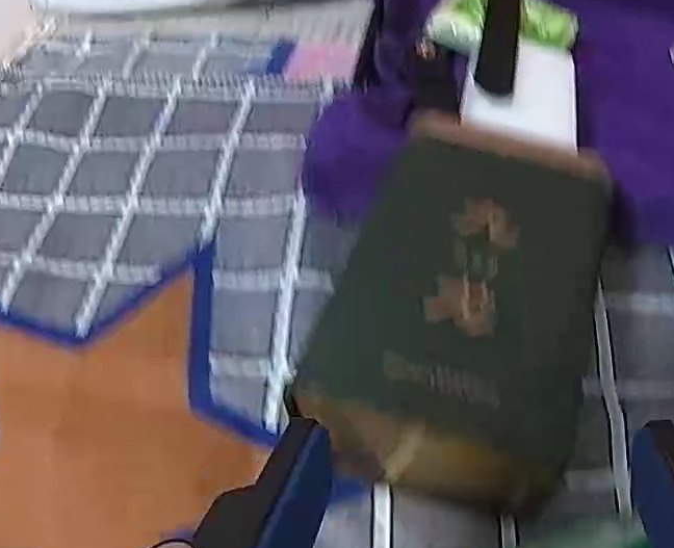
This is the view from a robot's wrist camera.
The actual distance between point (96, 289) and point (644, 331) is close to 9.2 inches.
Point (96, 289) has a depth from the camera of 10.4 inches.
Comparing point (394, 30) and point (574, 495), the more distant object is point (394, 30).
